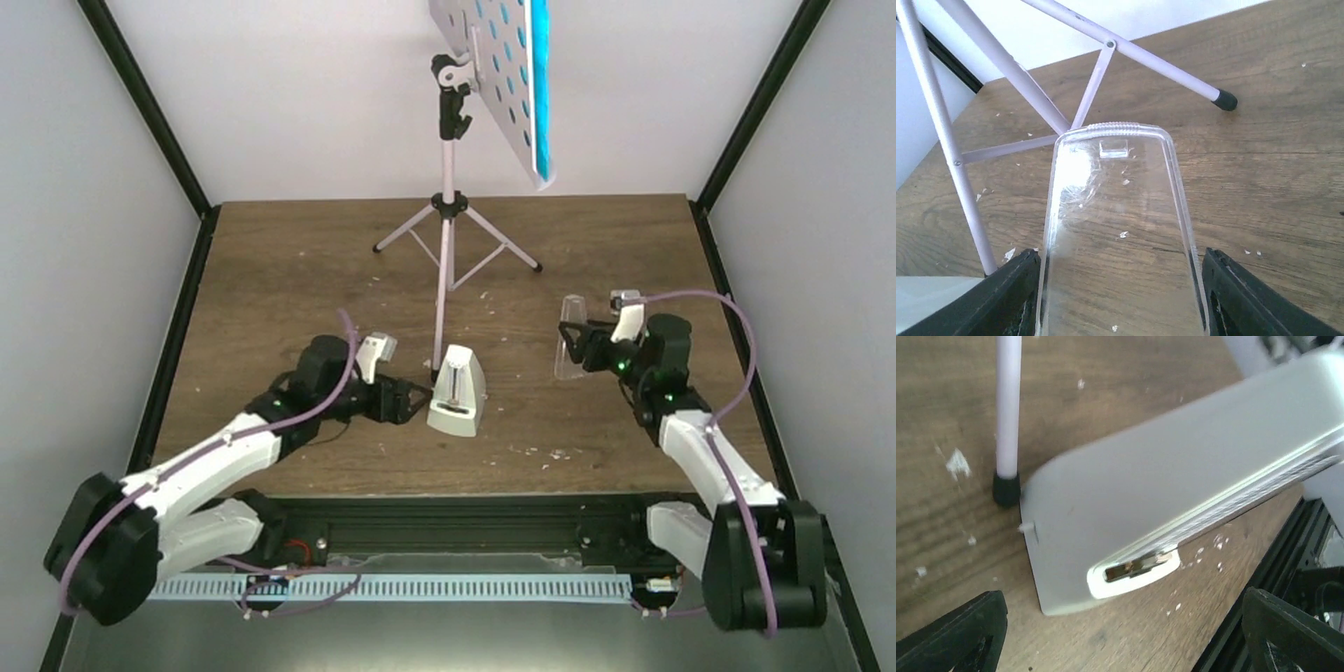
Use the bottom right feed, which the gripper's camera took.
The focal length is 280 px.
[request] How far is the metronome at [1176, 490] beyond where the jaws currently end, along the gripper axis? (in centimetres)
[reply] Approximately 3.5 centimetres
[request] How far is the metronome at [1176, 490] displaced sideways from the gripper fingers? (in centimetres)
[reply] Right: 2.2 centimetres
